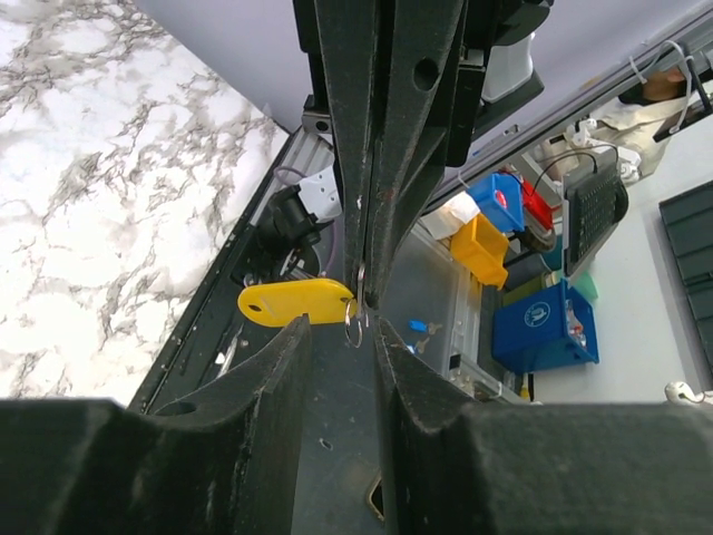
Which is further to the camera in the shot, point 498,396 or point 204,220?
point 498,396

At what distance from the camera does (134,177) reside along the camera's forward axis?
623mm

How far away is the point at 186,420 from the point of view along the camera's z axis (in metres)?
0.065

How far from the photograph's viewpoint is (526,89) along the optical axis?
0.448 m

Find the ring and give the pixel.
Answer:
(352, 323)

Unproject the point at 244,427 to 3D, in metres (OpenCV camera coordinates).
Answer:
(-0.018, 0.024, 0.067)

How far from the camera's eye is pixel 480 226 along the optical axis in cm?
111.8

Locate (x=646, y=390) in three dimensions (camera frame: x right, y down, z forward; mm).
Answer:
(1377, 565, 2069)

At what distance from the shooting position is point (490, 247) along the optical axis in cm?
115.4

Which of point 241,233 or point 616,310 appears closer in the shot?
point 241,233

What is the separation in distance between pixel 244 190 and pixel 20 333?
15.23 inches

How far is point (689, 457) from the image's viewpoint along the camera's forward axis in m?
0.031

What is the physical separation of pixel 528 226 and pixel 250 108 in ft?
3.945

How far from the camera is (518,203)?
1.225 meters

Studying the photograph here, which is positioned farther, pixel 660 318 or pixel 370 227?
pixel 660 318

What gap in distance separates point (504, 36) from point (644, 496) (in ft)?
0.937

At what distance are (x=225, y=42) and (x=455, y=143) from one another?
766 millimetres

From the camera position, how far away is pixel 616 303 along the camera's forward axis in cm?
245.1
